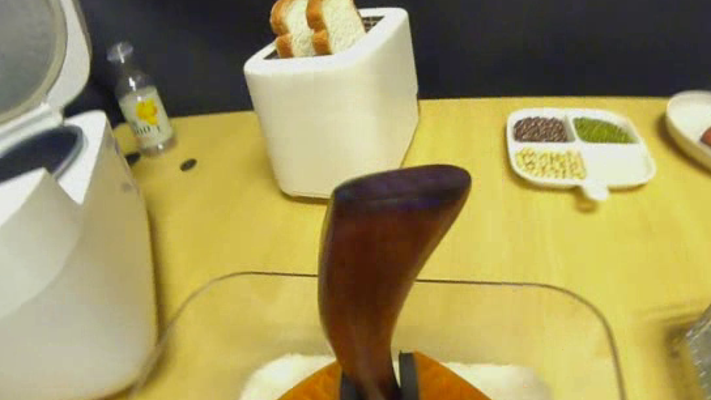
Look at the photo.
real distance the wooden table at (x=664, y=233) to the plate at (x=694, y=119) - 24.9 centimeters
distance from camera to the point at (x=571, y=170) - 37.9 centimeters
measured depth of the white toaster at (x=332, y=103) - 34.1 centimeters
estimated depth of the wooden table at (x=664, y=233) - 29.6 centimeters
